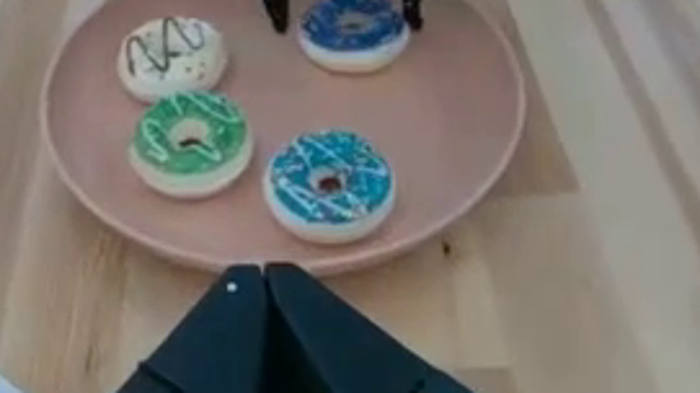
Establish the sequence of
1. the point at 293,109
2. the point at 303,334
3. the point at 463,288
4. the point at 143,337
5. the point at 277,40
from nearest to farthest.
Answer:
the point at 303,334 → the point at 143,337 → the point at 463,288 → the point at 293,109 → the point at 277,40

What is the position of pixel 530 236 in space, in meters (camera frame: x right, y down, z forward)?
(0.065, 0.014, 0.332)

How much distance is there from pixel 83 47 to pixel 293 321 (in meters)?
0.308

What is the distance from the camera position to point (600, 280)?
1.055 ft

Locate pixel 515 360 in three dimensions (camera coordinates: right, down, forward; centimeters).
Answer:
(5.3, 5.4, 29.8)

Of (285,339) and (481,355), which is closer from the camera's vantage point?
(285,339)

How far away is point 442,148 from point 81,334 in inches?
6.27

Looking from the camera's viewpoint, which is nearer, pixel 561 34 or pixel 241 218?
pixel 241 218

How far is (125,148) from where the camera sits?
0.340 m

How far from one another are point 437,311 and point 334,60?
4.94 inches

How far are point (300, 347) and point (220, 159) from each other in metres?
0.243

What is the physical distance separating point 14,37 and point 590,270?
285 mm

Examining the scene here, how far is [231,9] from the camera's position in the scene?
15.71 inches

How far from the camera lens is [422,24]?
1.244ft

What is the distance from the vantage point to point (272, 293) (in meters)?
0.096

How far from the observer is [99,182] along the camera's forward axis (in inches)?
12.73

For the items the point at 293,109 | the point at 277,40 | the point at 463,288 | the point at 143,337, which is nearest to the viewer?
the point at 143,337

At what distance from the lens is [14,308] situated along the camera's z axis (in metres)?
0.296

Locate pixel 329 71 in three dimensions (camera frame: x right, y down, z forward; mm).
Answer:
(-11, -57, 379)

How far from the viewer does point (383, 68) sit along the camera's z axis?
381 millimetres

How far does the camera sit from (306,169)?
0.321 m

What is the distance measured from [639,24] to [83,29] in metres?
0.259

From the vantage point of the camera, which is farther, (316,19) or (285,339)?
(316,19)
